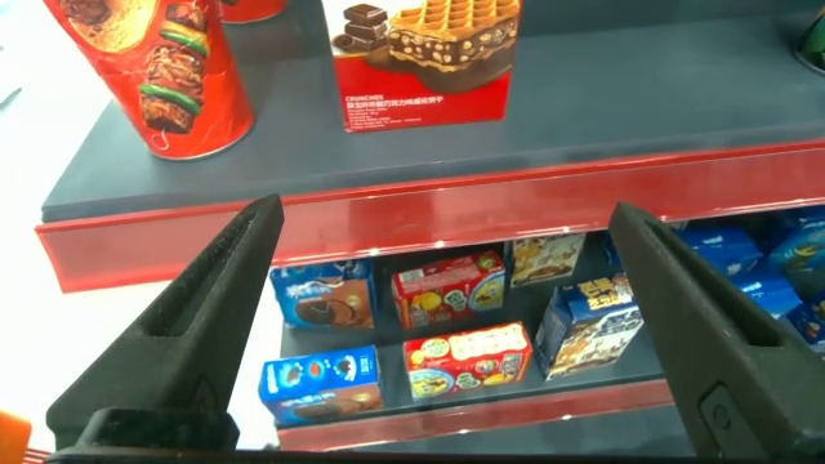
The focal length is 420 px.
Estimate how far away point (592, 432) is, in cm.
57.0
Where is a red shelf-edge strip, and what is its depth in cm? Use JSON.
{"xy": [116, 250], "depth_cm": 22.8}
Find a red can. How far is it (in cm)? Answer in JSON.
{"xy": [152, 44], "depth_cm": 20.3}
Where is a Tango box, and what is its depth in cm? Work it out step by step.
Position in the image: (422, 50)
Edges: (334, 65), (512, 65)
Size in pixels = 512 - 334 = 178 px
Real size ≈ 9.6 cm
Distance from the camera = focal length × real size / size in pixels = 420 × 9.6 / 178 = 22.7 cm
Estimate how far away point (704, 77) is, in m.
0.279
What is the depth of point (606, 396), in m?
0.544
